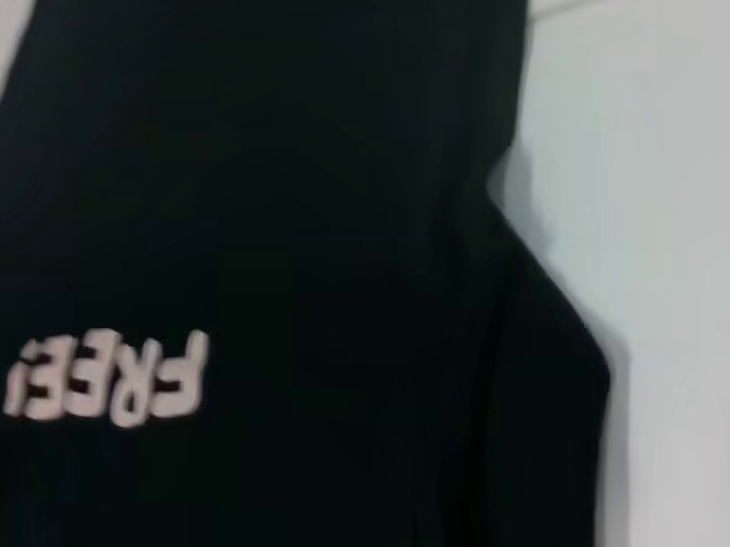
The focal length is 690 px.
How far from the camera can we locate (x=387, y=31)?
0.406 m

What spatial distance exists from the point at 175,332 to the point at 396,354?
15.4cm

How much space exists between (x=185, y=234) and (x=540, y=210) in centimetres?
23.1

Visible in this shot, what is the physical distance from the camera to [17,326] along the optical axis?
49.2 centimetres

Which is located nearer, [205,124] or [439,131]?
[439,131]

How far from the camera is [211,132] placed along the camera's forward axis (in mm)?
462

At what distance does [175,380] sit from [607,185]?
9.80 inches

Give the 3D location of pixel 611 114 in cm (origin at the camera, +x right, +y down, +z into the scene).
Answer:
(10.5, -7.1, 30.6)

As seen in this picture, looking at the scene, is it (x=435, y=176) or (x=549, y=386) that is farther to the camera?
(x=435, y=176)

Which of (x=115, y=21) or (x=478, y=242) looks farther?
(x=115, y=21)

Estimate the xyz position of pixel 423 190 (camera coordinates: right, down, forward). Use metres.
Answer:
(0.026, -0.042, 0.343)

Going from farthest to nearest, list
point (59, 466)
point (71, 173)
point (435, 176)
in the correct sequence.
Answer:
1. point (71, 173)
2. point (59, 466)
3. point (435, 176)

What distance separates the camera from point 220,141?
1.485 feet

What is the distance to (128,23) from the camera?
1.921 feet

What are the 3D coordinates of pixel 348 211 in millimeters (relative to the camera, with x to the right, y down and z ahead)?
(-13, -34, 367)

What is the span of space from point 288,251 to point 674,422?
0.700ft

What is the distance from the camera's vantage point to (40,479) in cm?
41.5

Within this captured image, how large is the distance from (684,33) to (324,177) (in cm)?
19.0

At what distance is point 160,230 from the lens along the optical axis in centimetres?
45.2

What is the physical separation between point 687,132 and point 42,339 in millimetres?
409

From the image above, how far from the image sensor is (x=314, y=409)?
329mm

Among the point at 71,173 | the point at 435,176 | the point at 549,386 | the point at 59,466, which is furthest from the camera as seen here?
the point at 71,173

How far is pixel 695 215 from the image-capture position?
26.9 centimetres
